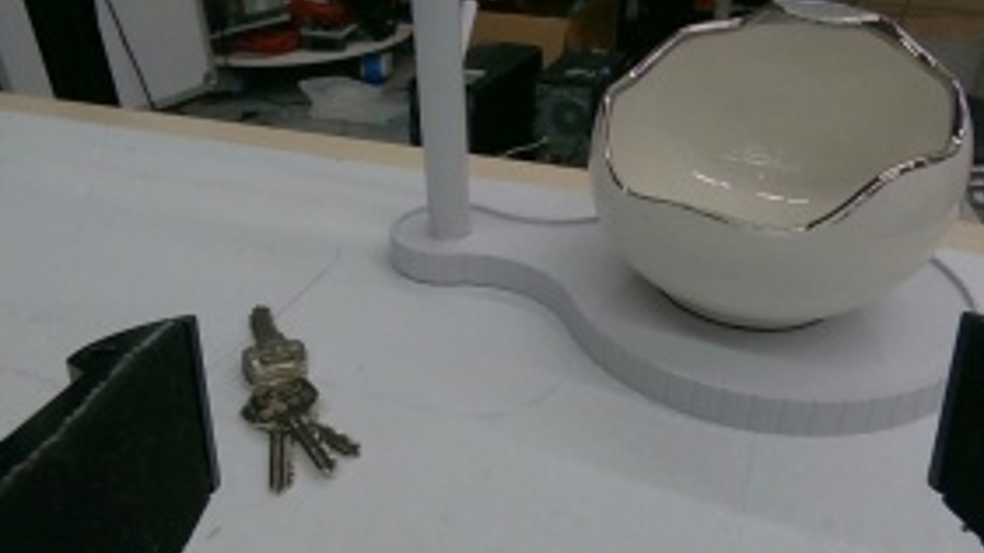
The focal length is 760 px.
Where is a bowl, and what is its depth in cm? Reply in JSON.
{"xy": [782, 187], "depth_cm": 33.6}
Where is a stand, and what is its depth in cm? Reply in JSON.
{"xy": [800, 369], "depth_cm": 27.6}
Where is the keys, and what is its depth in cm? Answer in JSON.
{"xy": [281, 404], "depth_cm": 27.6}
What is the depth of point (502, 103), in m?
1.796
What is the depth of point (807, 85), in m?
0.318
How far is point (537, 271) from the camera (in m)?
0.337
